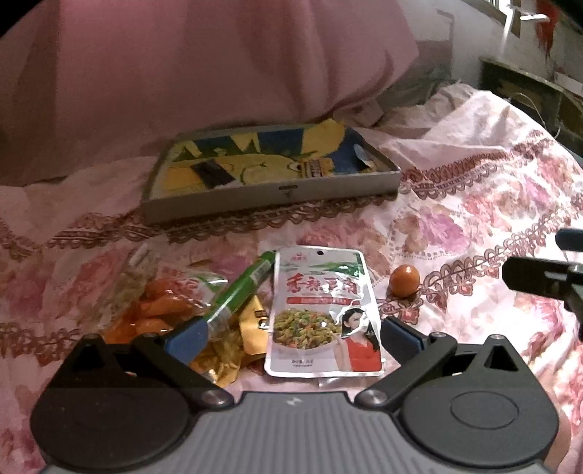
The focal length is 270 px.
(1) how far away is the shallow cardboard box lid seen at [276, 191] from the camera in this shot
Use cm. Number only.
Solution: 32.2
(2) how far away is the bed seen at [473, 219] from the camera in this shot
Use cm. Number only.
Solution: 33.9
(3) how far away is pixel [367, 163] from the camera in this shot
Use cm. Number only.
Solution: 41.4
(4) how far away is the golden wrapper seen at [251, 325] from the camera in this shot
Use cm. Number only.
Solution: 22.8
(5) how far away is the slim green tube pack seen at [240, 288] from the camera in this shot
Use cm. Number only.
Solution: 23.7
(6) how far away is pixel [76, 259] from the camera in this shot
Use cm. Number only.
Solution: 26.9
